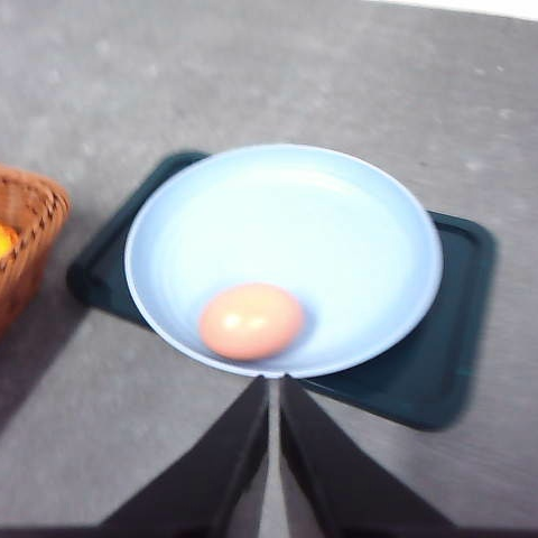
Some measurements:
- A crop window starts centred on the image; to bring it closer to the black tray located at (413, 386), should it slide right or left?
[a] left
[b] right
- b
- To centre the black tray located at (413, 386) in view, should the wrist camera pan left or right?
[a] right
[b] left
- a
